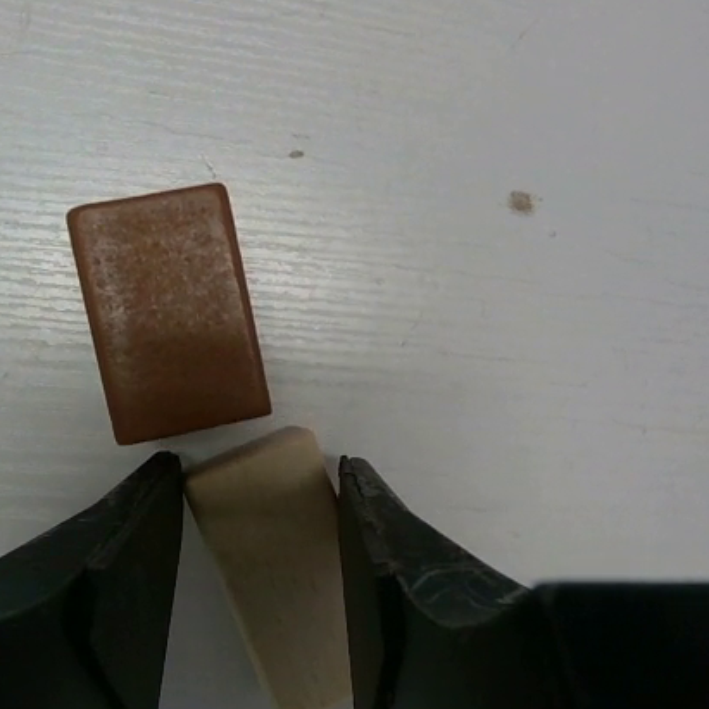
Sanity check: how long is the brown block at (157, 256) really, in m? Format: JSON -> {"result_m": 0.043}
what is distance of the brown block at (157, 256) to the camera
I need it in m. Format: JSON -> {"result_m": 0.121}
What would you say the width of the brown block at (157, 256) is, in m? Format: JSON -> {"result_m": 0.028}
